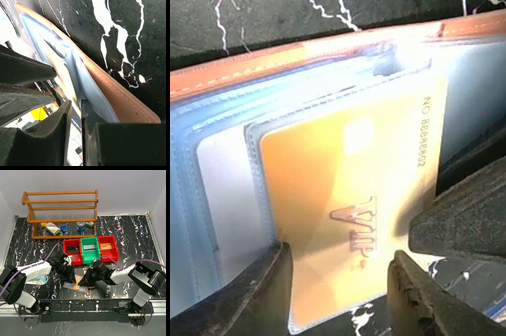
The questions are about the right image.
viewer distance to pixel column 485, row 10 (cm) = 15.4
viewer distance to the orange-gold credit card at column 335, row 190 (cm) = 14.4
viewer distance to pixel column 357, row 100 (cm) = 13.1
